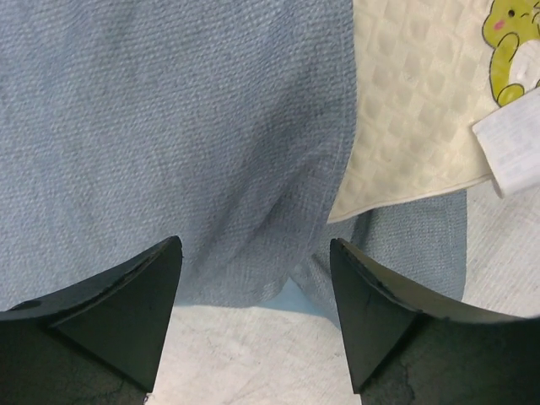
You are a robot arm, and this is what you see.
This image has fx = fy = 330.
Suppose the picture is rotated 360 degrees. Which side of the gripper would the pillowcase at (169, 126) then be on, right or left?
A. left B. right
A. left
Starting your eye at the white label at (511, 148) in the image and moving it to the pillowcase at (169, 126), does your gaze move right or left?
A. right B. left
B. left
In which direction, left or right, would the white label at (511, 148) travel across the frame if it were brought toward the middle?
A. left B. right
A. left
